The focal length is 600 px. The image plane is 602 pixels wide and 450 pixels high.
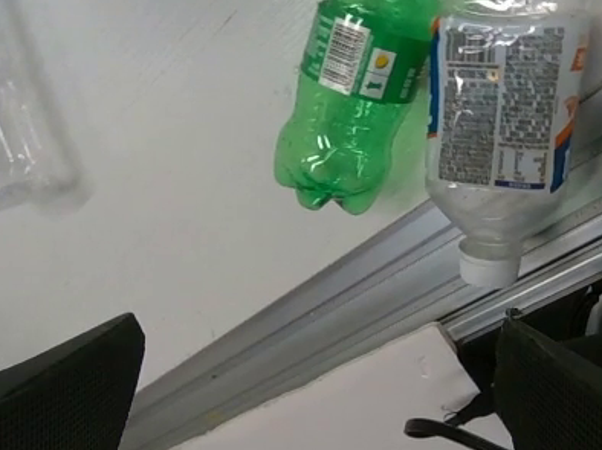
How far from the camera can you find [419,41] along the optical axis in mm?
275

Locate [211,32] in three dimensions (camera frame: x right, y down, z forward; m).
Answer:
(-0.053, -0.116, 0.372)

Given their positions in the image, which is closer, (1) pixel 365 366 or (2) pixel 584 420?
(2) pixel 584 420

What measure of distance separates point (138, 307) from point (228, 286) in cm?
9.4

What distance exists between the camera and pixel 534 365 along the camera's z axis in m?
0.113

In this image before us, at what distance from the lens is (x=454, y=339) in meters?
0.365

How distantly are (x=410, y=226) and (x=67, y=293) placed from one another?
31.1 centimetres

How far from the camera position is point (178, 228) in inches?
17.13

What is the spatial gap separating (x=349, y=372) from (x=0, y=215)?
32.5 cm

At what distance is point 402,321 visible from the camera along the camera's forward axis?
0.392 metres

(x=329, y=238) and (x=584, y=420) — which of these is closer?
(x=584, y=420)

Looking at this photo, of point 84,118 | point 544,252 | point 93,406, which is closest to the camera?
point 93,406

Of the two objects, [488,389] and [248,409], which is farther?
[248,409]

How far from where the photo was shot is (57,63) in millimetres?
434

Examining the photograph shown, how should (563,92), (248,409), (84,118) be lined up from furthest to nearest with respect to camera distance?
(248,409) → (84,118) → (563,92)

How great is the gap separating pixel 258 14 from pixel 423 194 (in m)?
0.141

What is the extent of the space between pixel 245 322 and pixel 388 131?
19.9 cm

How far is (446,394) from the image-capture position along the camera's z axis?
375mm

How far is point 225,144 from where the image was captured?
1.293ft

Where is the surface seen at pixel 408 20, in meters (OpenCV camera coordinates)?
(0.049, -0.092, 0.271)

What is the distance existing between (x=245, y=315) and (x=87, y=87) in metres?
0.193

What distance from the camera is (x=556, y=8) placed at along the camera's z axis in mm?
234

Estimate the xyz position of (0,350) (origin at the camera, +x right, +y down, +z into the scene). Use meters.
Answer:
(-0.289, 0.122, 0.589)
